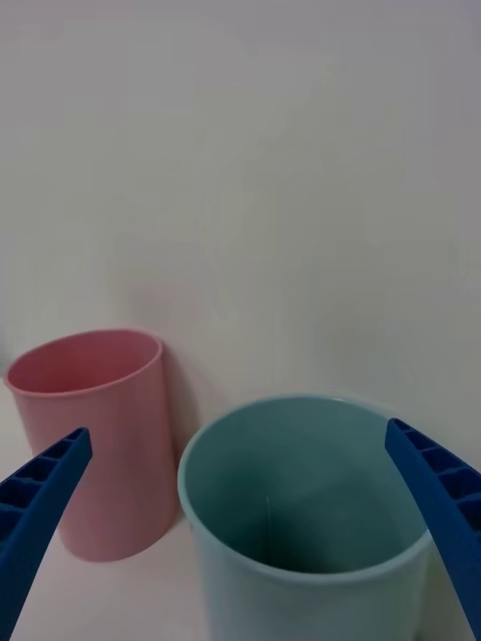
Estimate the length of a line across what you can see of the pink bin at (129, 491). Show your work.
Actual span ≈ 26.6 cm
Opposite edges: (74, 335), (148, 545)
Span in the image = √((148 − 74)² + (545 − 335)²) = 223 px
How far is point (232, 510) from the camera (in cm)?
33.3
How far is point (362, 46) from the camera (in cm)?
22.9
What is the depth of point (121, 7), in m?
0.33
